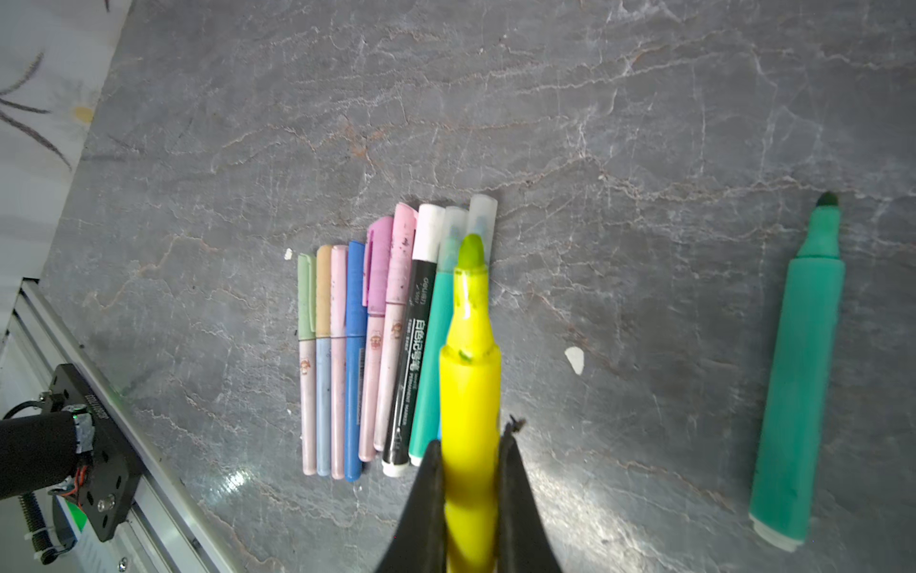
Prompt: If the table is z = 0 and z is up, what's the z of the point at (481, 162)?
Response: About 0.000 meters

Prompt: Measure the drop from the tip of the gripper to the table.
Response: About 0.079 meters

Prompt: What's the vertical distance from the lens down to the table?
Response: About 0.171 meters

